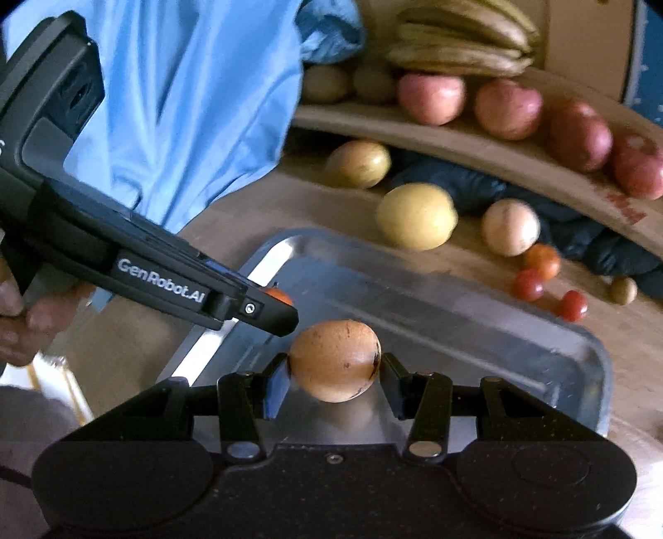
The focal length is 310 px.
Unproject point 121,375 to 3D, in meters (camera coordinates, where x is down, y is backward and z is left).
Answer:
(0.079, -0.216, 0.188)

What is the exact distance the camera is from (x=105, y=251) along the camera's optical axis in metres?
0.091

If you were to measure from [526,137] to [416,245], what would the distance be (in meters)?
0.152

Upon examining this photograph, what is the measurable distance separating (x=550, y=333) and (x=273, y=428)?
0.671ft

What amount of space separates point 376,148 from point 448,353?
199 millimetres

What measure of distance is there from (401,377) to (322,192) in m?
0.255

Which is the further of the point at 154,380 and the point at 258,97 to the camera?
the point at 258,97

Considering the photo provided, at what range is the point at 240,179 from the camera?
0.346 metres

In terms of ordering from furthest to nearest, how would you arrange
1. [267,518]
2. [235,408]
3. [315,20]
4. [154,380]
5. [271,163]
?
[271,163]
[315,20]
[154,380]
[235,408]
[267,518]

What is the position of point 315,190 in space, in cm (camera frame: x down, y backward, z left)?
(-10.2, -32.3, 2.2)

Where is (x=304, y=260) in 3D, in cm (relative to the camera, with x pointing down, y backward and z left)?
(-2.2, -26.3, 2.7)

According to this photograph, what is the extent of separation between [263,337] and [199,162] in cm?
19.8

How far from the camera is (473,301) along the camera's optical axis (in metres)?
0.208

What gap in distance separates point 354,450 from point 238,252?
254 mm

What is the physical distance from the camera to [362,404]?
7.39 inches

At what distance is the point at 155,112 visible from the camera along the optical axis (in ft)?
0.718

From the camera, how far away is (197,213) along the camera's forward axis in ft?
1.074

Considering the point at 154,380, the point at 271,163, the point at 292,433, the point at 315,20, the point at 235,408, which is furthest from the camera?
the point at 271,163

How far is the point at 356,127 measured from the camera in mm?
275

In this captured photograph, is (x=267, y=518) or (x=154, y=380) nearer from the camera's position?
(x=267, y=518)

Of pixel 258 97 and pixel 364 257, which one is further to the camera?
pixel 258 97

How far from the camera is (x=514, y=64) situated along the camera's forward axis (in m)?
0.178

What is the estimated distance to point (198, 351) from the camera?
0.212m
